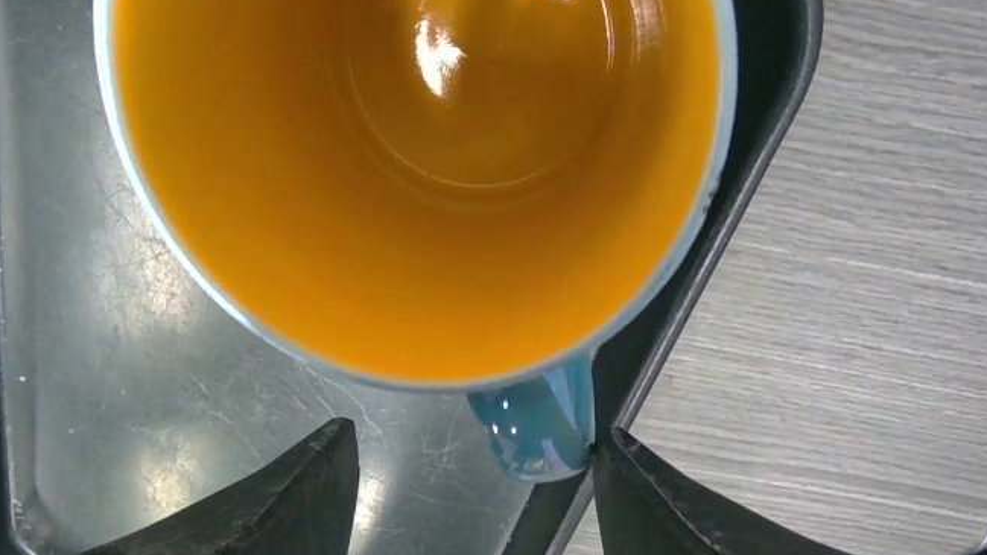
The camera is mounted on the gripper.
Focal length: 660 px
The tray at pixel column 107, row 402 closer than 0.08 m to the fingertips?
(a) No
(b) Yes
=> (a)
